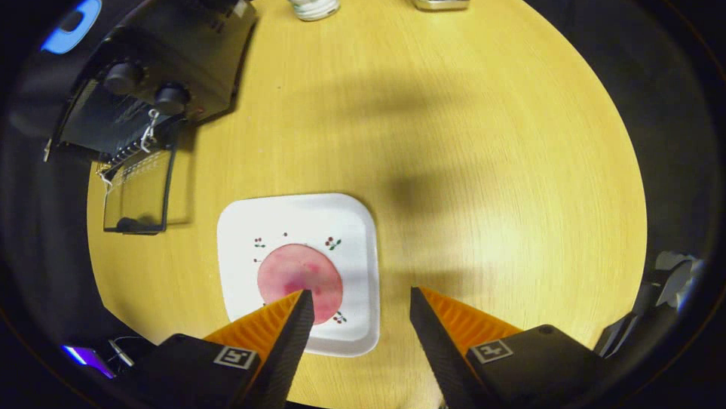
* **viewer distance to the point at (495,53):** 0.173 m
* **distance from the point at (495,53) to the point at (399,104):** 0.125 m
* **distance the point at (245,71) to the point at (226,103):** 0.077 m
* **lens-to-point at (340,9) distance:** 0.226 m
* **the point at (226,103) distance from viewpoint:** 0.224 m
